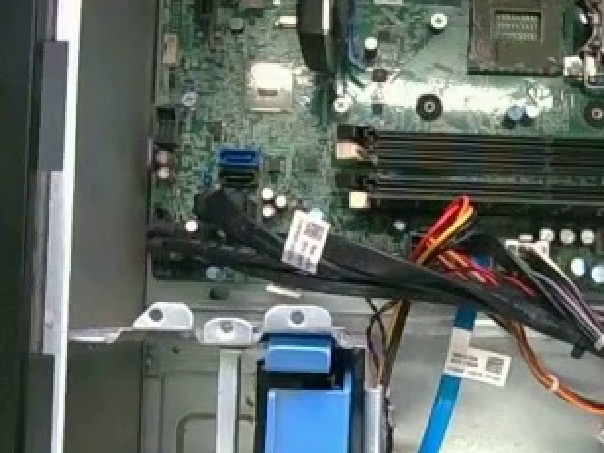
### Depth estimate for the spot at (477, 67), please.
34.5 cm

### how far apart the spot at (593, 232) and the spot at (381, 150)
9.7 cm

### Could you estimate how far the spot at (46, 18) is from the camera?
20.0 cm

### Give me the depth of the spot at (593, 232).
32.4 cm

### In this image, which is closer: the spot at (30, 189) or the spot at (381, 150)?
the spot at (30, 189)

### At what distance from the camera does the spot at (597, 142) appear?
33.0 cm

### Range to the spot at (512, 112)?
33.5 cm

